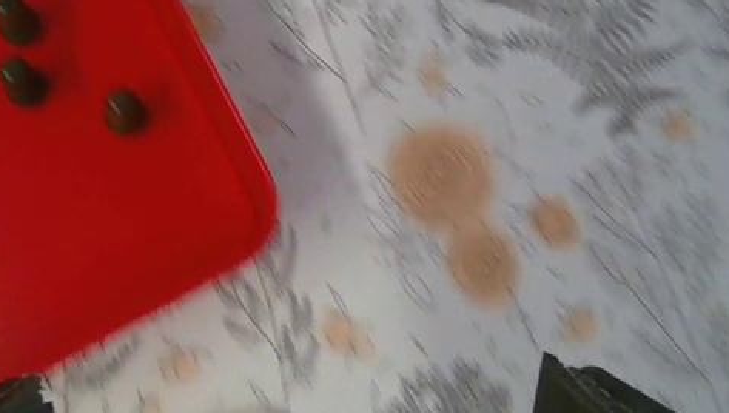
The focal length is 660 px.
1. Who's closer to the camera, the spot at x=63, y=208 or the spot at x=571, y=19?
Weighing the spot at x=63, y=208 against the spot at x=571, y=19 for camera distance, the nearer is the spot at x=63, y=208.
2. Who's closer to the camera, the spot at x=387, y=17 or the spot at x=40, y=99?
Weighing the spot at x=387, y=17 against the spot at x=40, y=99 for camera distance, the nearer is the spot at x=40, y=99.
3. Who's closer to the camera, the spot at x=623, y=147 or the spot at x=3, y=145?
Weighing the spot at x=623, y=147 against the spot at x=3, y=145 for camera distance, the nearer is the spot at x=3, y=145.
4. How far would I have to move to get from the spot at x=31, y=13 to the spot at x=387, y=17 in a straight line?
The spot at x=31, y=13 and the spot at x=387, y=17 sit about 14.4 centimeters from each other.
5. How far does the spot at x=31, y=13 lie from the point of view of this shot?
The photo places the spot at x=31, y=13 at a depth of 22.9 centimeters.
